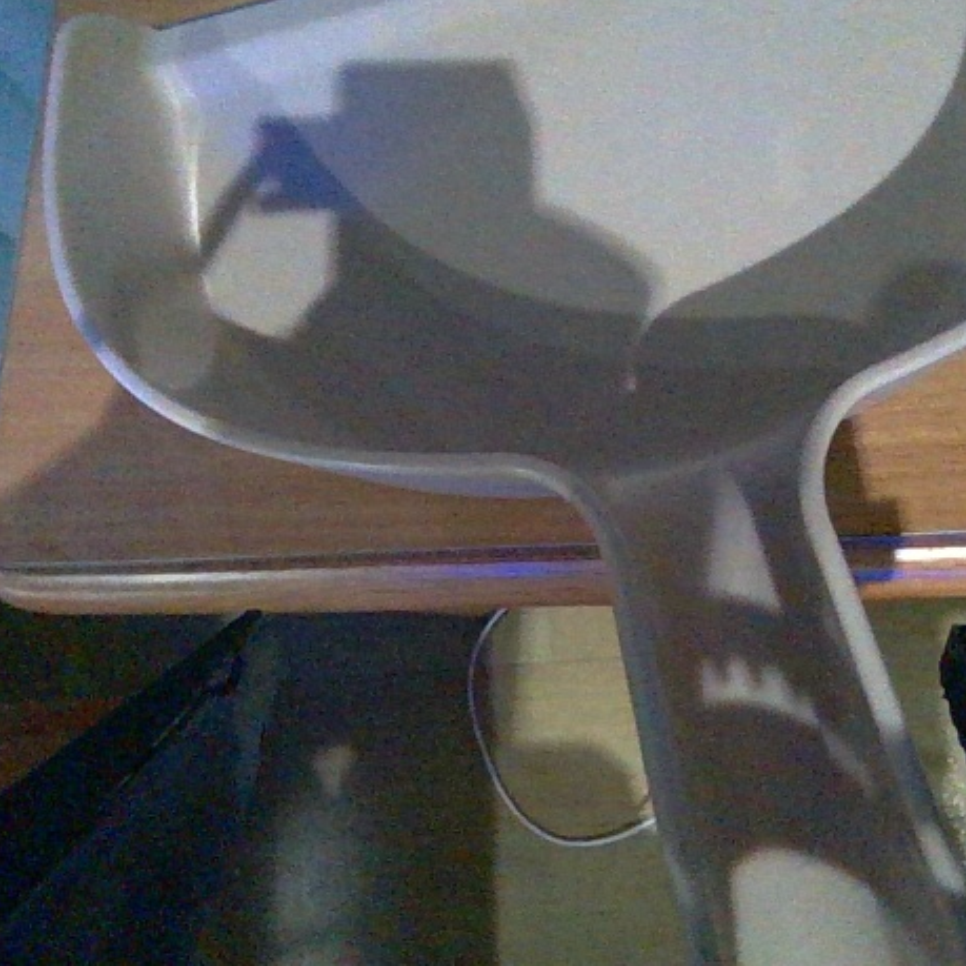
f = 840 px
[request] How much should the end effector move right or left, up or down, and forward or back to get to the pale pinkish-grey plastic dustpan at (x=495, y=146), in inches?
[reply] 0.7 inches left, 1.4 inches up, 5.5 inches forward
